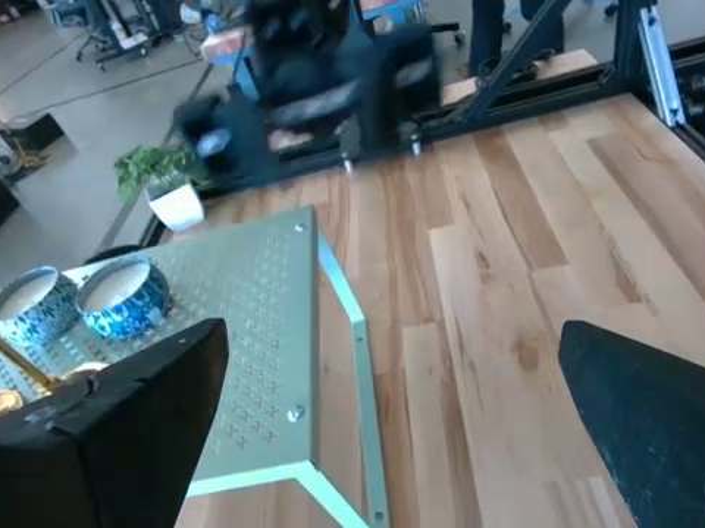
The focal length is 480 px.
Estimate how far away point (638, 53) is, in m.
0.638
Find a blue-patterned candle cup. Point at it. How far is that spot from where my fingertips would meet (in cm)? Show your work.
Where the fingertips would meet: at (396, 351), depth ≈ 11.0 cm
Blue-patterned candle cup: at (122, 301), depth ≈ 33.0 cm
Forward = object depth − fingertip depth = 33.0 − 11.0 = 22.0 cm
Right of the fingertips ≈ -17.0 cm
Down from the fingertips ≈ 0.4 cm
Distance = √(forward² + right² + down²) = √(22.0² + (-17.0)² + 0.4²) = 27.8 cm
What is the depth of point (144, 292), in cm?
33.7
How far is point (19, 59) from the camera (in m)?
5.190
